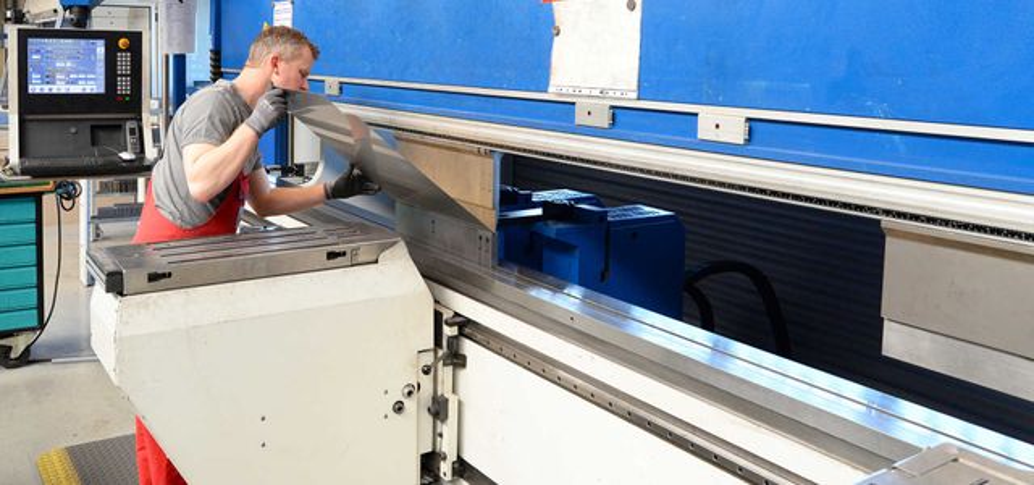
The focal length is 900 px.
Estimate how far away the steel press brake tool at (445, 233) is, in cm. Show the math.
Edge pixels: (394, 217), (496, 251)
Real span across the view ~ 26.5 cm
Span in pixels = sqrt((496 - 394)**2 + (251 - 217)**2) = 108 px
Distance = focal length * real span / span in pixels = 900 * 26.5 / 108 = 220.8 cm
